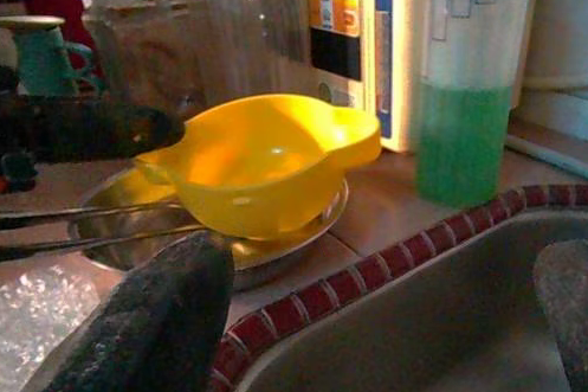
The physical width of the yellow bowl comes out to 4.4in.
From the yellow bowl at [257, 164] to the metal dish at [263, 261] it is 3.4in.
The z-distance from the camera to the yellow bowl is 12.2in.
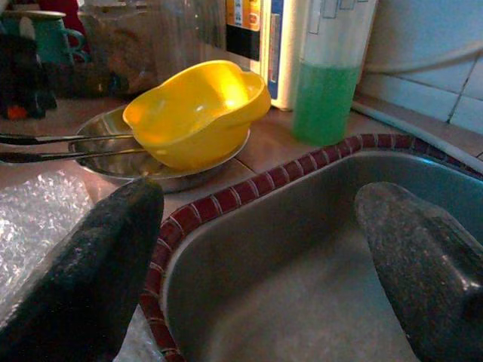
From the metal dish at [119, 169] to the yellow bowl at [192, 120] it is 3.4in.
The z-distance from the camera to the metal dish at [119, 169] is 10.6in.
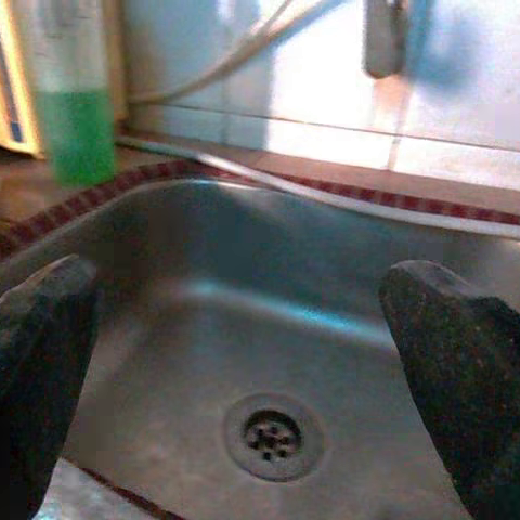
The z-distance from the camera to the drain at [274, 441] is 14.3in.
